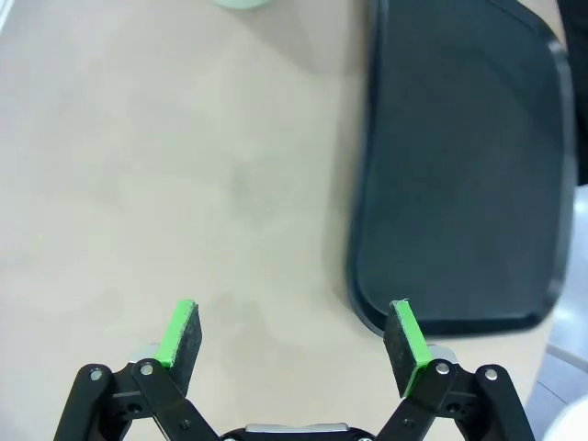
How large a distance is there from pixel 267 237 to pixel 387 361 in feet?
0.462

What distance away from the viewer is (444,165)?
0.242m

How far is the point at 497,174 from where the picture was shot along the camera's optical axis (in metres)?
0.254

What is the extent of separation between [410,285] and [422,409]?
0.177 metres

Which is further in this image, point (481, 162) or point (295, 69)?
point (481, 162)

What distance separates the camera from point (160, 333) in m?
0.215

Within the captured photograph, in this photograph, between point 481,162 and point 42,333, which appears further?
point 481,162

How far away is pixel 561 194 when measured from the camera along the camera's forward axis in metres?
0.275

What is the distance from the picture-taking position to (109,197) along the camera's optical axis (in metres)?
0.201

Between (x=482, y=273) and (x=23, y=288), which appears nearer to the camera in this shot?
(x=23, y=288)

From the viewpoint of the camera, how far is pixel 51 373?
19.9cm

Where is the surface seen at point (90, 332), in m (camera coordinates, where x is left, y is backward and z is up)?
(0.150, -0.204, -0.076)

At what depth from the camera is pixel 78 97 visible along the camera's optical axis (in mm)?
189

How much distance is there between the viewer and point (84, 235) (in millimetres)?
199

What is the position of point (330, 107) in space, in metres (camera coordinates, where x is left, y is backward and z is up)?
(-0.025, -0.225, 0.087)

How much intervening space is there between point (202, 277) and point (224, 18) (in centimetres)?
18.6

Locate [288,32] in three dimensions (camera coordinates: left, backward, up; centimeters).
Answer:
(0.5, -21.4, 14.3)

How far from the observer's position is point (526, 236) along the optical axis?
0.267 meters

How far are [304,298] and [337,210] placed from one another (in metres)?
0.066

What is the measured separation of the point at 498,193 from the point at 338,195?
152 mm

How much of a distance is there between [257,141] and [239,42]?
7.5 cm
